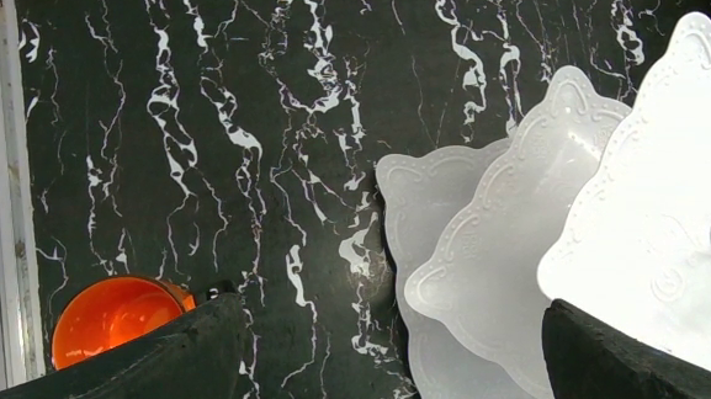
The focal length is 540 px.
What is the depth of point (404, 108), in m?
0.490
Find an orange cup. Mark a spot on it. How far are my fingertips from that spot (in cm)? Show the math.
Where the fingertips would meet: at (390, 304), depth ≈ 14.9 cm
Orange cup: at (123, 306), depth ≈ 39.8 cm
Forward = object depth - fingertip depth = 39.8 - 14.9 = 24.9 cm
Right of the fingertips ≈ -20.5 cm
Down from the fingertips ≈ 3.2 cm
Distance = √(forward² + right² + down²) = √(24.9² + (-20.5)² + 3.2²) = 32.4 cm
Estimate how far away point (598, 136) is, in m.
0.357
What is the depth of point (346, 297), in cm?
45.7
